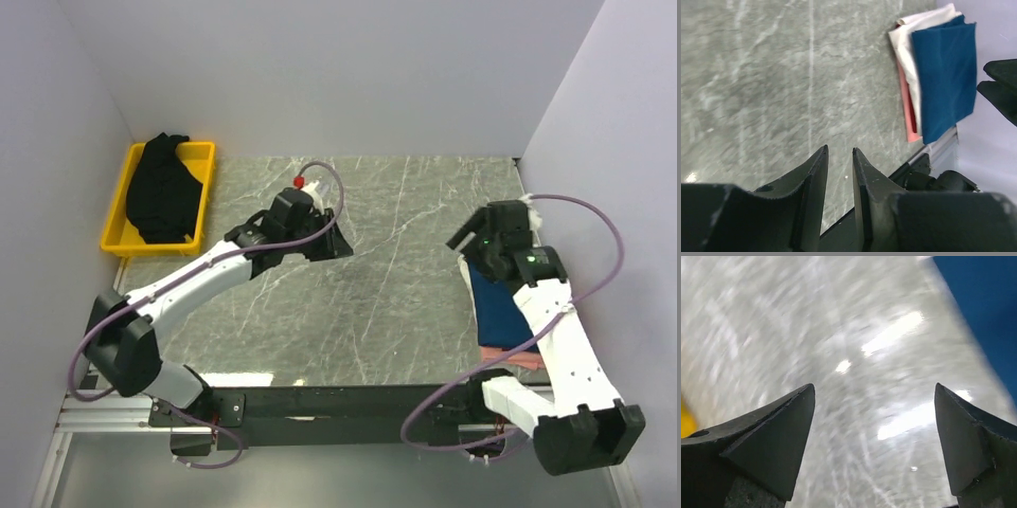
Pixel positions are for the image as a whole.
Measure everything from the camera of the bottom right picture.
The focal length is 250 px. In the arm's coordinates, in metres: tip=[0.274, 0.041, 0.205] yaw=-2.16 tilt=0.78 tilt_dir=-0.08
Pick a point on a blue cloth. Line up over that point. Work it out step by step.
Blue cloth: at (1015, 305)
Where the gripper would land: (944, 345)
Gap right in the picture ≈ 0.074 m
Gap up in the picture ≈ 0.051 m
Picture right, in the arm's axes = (cos(yaw), sin(yaw)) = (cos(-2.16), sin(-2.16)) = (-0.556, -0.831)
Picture up, in the arm's axes = (-sin(yaw), cos(yaw)) = (0.831, -0.556)
Move = gap right × picture right + gap up × picture up = 0.074 × (-0.556, -0.831) + 0.051 × (0.831, -0.556) = (0.001, -0.090) m
Goal = tip + move = (0.274, 0.041) + (0.001, -0.090) = (0.275, -0.049) m
Length of the move = √(0.001² + (-0.090)²) = 0.090 m
Lined up to begin with (within 0.02 m)? 0.090 ≥ 0.02, so no
